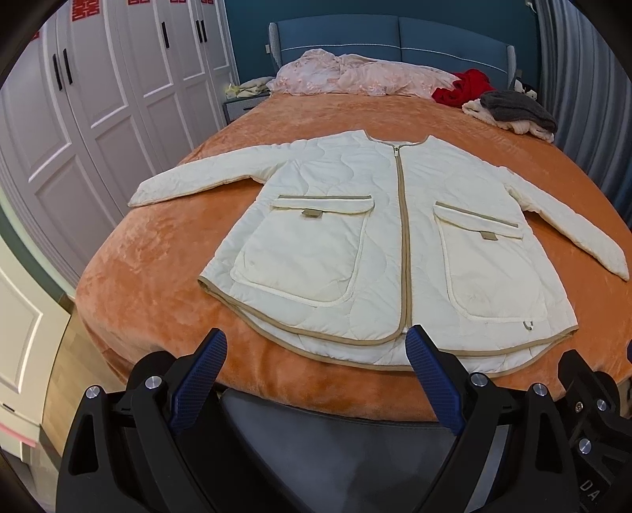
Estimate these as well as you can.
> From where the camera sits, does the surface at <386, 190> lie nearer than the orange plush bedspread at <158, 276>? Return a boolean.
false
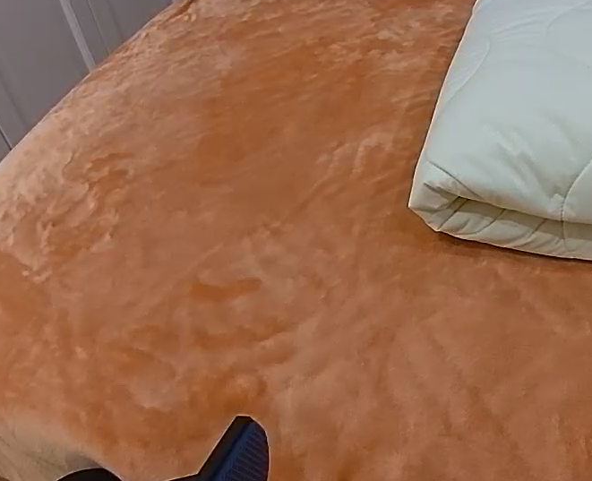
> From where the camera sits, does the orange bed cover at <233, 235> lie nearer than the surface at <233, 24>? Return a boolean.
true
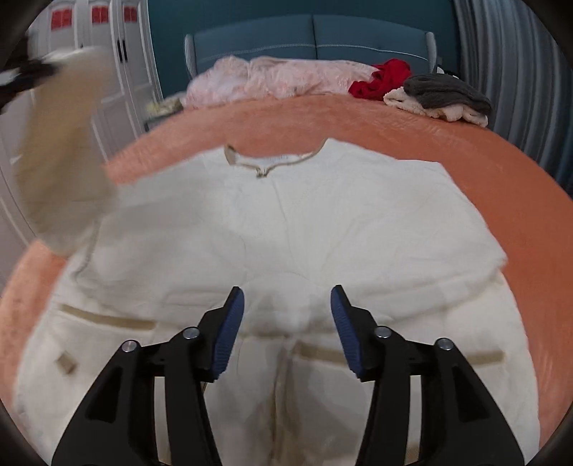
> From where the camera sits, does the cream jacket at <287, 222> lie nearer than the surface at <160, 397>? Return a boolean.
false
